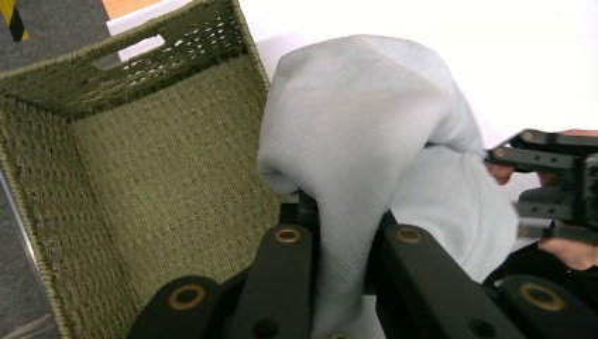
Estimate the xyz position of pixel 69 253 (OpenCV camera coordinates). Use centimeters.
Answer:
(-23.3, 8.5, 30.8)

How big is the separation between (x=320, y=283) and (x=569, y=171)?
0.773 feet

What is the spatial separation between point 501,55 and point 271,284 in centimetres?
49.7

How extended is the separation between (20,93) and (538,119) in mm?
628

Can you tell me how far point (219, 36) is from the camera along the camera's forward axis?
35.8cm

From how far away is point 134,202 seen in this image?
1.281 ft

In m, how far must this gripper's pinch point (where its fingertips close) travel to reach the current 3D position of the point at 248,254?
0.307

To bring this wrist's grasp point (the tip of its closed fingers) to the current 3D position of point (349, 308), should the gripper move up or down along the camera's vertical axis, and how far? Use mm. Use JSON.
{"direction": "down", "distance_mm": 29}

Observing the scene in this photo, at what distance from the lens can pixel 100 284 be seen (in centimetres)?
33.4

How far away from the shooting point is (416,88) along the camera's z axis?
10.5cm

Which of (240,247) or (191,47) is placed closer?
(191,47)

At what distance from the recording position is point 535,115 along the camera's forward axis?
1.376ft

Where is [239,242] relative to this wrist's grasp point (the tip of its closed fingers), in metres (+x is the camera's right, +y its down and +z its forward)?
(-0.087, 0.085, 0.280)

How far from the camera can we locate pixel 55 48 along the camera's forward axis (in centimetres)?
107.2

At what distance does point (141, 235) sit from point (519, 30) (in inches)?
22.89

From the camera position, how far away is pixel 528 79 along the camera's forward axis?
42.2 cm

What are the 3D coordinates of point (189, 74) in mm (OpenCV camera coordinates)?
(-143, -125, 399)

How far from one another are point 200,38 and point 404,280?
361mm

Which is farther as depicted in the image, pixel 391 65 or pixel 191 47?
pixel 191 47

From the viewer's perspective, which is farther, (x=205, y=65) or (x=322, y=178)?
(x=205, y=65)

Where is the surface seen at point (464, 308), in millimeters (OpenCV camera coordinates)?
(28, 24, 52)

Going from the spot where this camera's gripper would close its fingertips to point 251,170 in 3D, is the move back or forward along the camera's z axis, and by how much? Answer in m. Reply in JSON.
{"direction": "forward", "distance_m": 0.285}

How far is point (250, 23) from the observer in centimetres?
41.0

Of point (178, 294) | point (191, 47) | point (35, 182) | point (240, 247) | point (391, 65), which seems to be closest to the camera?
point (178, 294)

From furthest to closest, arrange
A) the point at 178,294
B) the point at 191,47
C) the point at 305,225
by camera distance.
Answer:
the point at 191,47 → the point at 305,225 → the point at 178,294

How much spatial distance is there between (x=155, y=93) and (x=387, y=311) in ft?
1.336

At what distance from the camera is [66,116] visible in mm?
383
